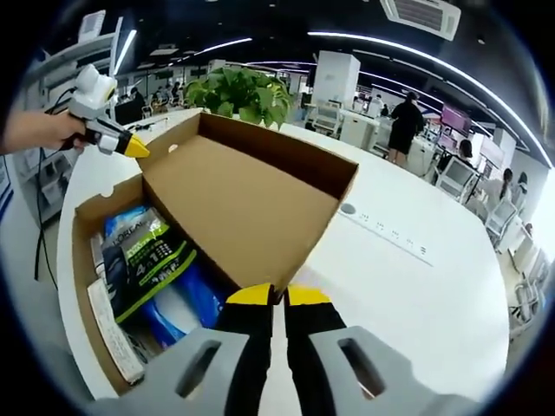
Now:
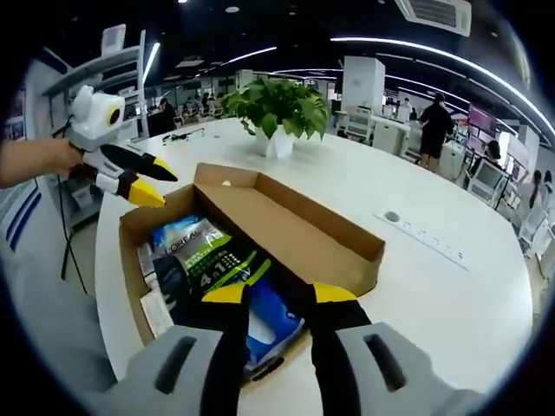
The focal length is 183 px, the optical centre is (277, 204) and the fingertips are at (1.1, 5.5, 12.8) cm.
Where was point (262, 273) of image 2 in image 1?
[189, 263]
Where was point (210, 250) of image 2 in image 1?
[148, 240]
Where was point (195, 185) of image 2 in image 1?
[143, 175]
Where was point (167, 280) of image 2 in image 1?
[111, 270]
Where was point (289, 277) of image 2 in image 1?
[213, 268]
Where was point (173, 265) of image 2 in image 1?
[118, 255]
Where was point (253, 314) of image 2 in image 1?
[184, 304]
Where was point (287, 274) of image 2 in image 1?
[211, 264]
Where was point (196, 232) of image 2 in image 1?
[141, 222]
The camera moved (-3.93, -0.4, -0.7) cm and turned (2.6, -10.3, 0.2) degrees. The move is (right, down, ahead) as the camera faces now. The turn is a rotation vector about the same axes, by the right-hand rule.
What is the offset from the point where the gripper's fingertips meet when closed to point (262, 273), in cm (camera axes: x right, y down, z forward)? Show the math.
In image 1: (189, 263)
Lens distortion: too large to triangulate
Depth ≈ 16.6 cm
Right of the camera ≈ -1.4 cm
Down from the camera ≈ 6.6 cm
From the fingertips = (right, down, depth) - fingertips = (-1.4, 6.6, 16.6) - (1.1, 5.5, 12.8) = (-2.5, 1.1, 3.8) cm
Between the fingers? no
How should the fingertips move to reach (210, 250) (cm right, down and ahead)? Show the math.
In image 1: (148, 240)
Lens distortion: too large to triangulate
Depth ≈ 20.9 cm
Right of the camera ≈ -8.3 cm
Down from the camera ≈ 5.7 cm
From the fingertips = (right, down, depth) - fingertips = (-8.3, 5.7, 20.9) - (1.1, 5.5, 12.8) = (-9.4, 0.2, 8.1) cm
Between the fingers? no
